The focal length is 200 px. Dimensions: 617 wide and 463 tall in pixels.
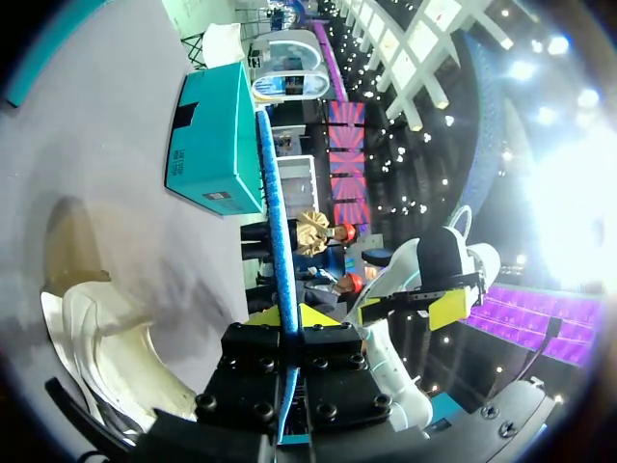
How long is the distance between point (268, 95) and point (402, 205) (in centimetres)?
537.3

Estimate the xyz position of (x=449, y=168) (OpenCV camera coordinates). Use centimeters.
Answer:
(358.8, -152.0, 383.1)

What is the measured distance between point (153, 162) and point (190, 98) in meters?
0.171

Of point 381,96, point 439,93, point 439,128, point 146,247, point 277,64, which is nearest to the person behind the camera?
point 146,247

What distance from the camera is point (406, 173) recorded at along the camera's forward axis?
17.975ft

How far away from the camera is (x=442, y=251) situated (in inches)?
8.42

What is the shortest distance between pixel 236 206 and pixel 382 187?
698.7 cm

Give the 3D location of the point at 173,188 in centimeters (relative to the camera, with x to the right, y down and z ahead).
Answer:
(-24.4, -8.0, 32.6)

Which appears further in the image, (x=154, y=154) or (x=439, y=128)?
(x=439, y=128)

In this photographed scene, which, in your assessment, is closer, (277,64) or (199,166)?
(199,166)

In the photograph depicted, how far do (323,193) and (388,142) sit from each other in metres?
2.899

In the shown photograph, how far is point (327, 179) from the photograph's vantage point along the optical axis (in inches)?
268.80

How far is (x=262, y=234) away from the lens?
2.074m

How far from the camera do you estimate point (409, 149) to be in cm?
515.1

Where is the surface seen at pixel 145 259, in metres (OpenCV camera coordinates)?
(-0.239, 0.044, 0.242)

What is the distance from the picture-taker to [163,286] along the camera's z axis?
281 mm

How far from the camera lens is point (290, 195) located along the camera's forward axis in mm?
6781

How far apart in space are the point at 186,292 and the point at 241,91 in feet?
1.653

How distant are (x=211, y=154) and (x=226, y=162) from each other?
0.112 feet

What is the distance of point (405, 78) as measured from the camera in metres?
4.101

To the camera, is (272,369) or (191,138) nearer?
(272,369)

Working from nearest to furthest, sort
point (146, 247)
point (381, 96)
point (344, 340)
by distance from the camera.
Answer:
point (344, 340) < point (146, 247) < point (381, 96)

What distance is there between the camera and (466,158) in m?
3.272
